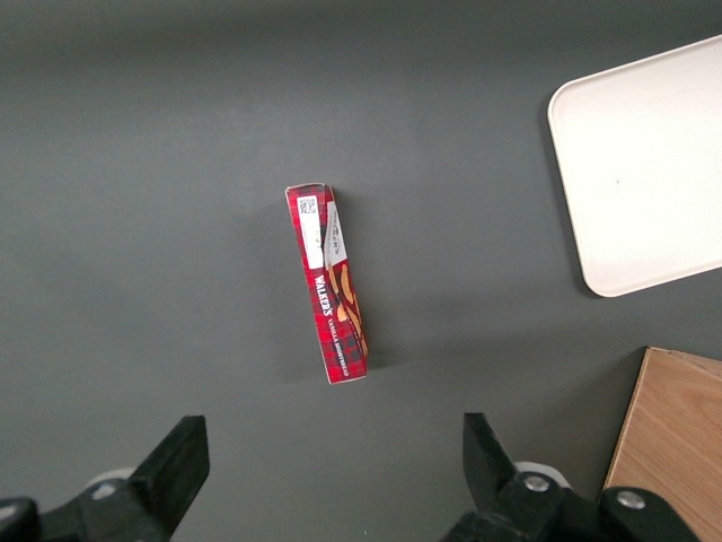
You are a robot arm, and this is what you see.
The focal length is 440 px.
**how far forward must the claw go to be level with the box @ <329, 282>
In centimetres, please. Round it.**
30

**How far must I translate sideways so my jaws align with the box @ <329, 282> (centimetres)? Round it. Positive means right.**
-2

